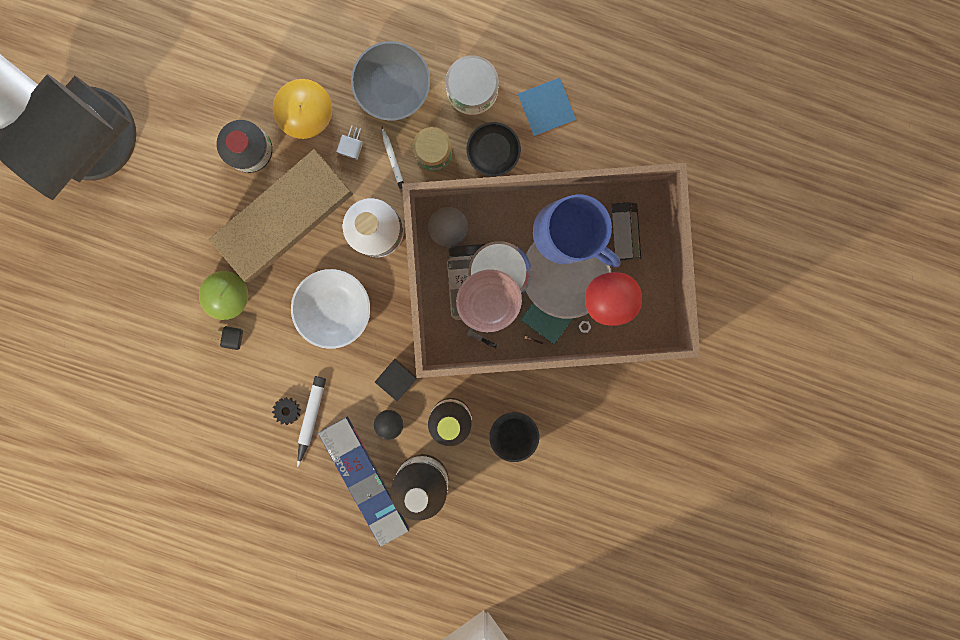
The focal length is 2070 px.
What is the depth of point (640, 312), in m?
2.982
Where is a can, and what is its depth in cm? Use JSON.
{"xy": [472, 85], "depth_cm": 287.2}
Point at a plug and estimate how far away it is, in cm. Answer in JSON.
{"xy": [230, 338], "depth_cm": 295.7}
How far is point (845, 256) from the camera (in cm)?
298.5
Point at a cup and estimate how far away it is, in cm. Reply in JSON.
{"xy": [514, 437], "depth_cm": 298.3}
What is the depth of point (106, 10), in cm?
298.0
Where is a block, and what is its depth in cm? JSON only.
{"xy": [396, 380], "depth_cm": 294.3}
